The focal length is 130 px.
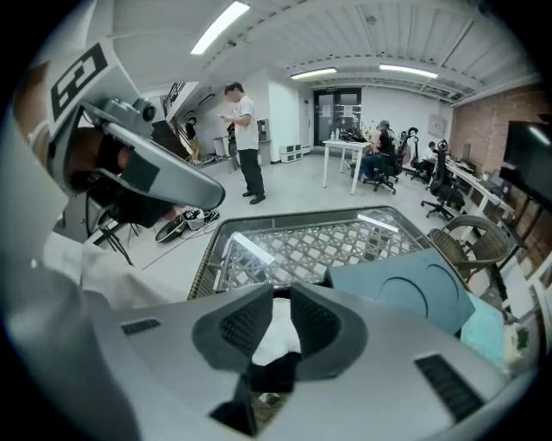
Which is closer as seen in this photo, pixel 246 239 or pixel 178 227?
pixel 246 239

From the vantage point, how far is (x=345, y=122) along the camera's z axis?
408.2cm

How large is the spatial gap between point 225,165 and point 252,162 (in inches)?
99.98

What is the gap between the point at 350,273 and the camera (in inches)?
6.34

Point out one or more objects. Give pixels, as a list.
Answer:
- teal box [405,288]

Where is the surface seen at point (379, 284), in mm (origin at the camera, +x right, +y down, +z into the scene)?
(136, 89, 143)

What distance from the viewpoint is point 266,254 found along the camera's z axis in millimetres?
304

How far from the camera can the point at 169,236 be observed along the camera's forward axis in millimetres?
1182

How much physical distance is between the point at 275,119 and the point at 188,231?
12.100ft

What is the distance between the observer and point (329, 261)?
0.895ft

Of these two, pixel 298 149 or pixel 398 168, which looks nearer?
pixel 398 168

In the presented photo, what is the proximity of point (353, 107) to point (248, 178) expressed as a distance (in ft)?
16.86

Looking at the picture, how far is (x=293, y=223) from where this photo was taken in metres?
0.39

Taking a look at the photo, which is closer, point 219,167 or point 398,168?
point 398,168

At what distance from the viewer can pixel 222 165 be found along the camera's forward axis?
350.1cm

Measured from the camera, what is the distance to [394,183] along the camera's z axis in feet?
7.87

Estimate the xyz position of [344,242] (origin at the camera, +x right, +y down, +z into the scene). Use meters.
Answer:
(0.163, 0.058, 0.312)

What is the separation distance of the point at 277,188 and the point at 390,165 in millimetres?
2041
